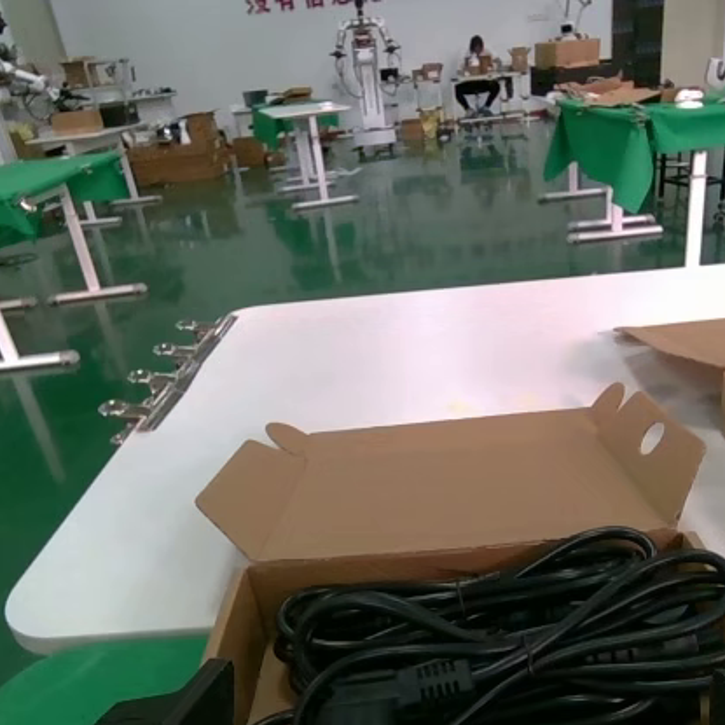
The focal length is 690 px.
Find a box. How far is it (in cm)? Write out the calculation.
Pixel: (580, 51)
Endpoints: (535, 53), (600, 53)
Apparent span = 600 - 535 = 65 px
Actual span: about 41.4 cm
Depth = focal length * actual span / apparent span = 690 * 41.4 / 65 = 439.5 cm
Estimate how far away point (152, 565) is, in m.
0.453
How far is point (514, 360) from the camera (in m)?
0.693
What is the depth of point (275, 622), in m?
0.349
